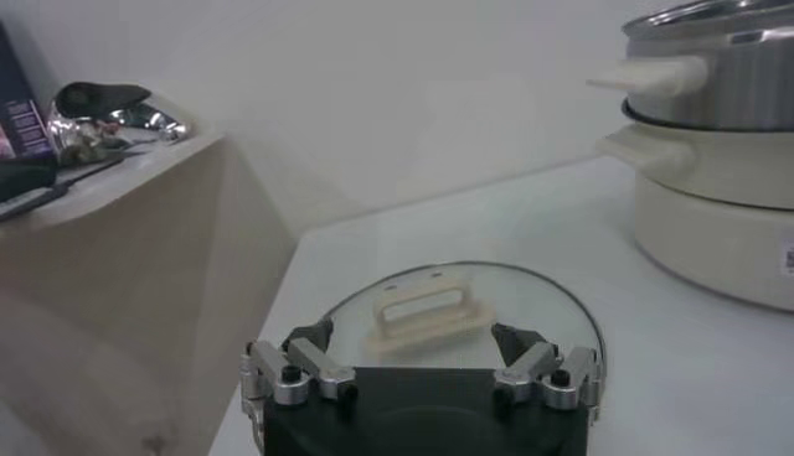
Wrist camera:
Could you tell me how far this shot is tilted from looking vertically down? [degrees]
65
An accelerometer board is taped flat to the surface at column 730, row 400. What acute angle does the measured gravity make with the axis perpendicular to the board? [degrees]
0
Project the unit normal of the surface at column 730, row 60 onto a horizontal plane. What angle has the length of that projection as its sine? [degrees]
88
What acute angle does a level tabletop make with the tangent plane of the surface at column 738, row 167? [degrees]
82
